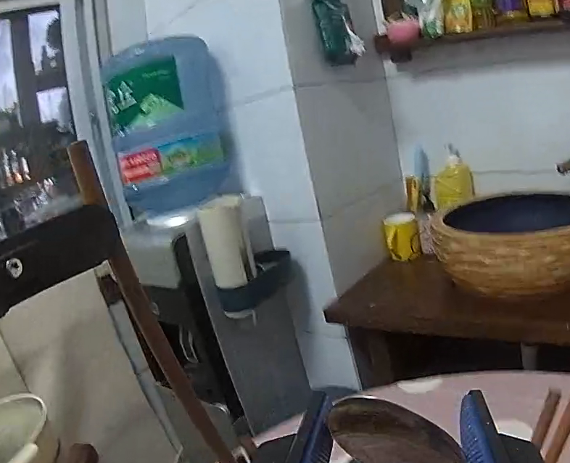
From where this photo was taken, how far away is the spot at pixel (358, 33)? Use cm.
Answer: 110 cm, roughly.
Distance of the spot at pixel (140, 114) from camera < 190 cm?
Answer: Yes
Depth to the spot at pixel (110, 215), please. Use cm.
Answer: The spot at pixel (110, 215) sits about 13 cm away.
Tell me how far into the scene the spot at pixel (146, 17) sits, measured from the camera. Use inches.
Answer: Looks like 47 in.
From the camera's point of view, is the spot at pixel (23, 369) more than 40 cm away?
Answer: Yes
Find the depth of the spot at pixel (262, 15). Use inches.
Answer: The camera is 36 in from the spot at pixel (262, 15).
